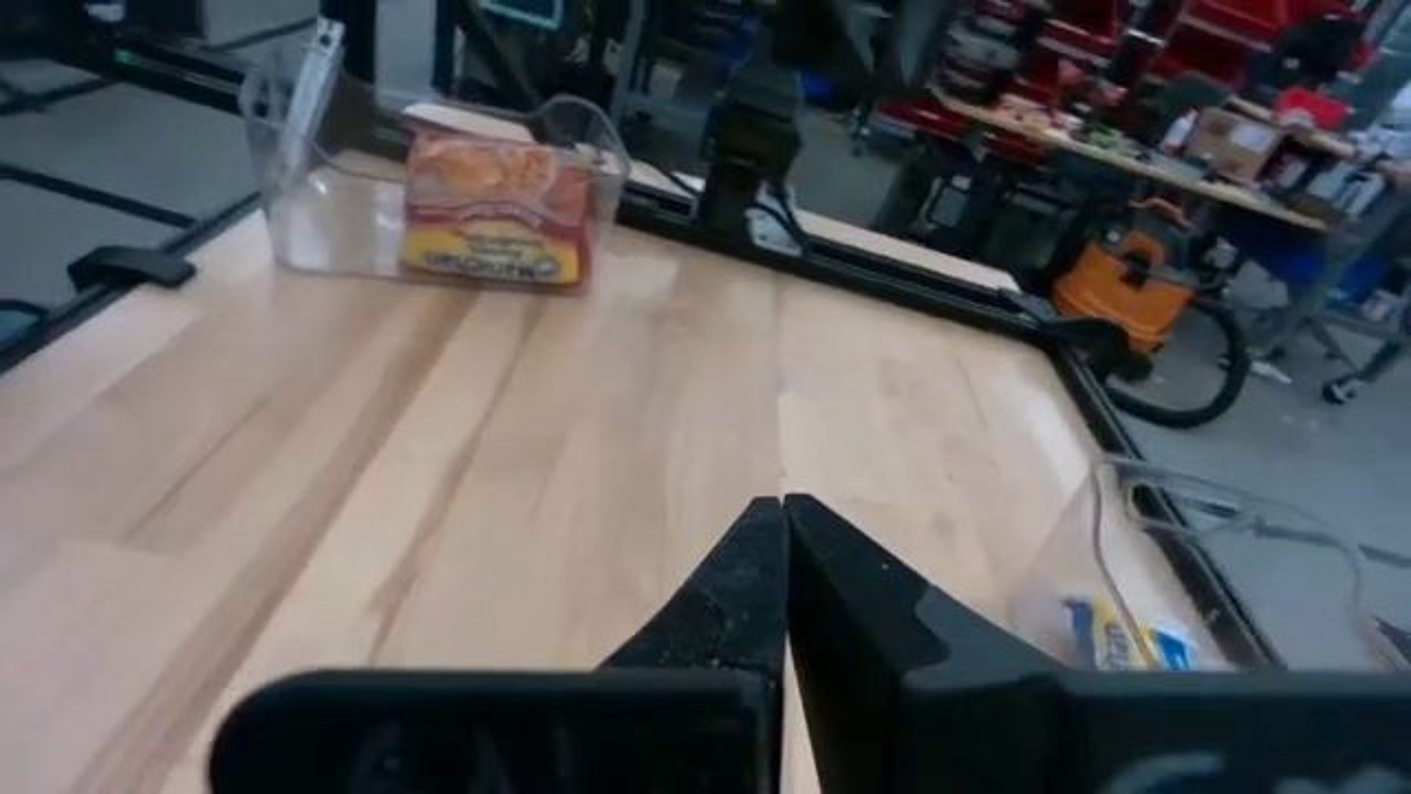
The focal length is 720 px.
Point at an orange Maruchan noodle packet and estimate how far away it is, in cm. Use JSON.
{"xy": [497, 190], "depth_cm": 48.2}
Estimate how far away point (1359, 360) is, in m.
3.276
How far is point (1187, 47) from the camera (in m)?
3.585
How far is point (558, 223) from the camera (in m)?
0.509
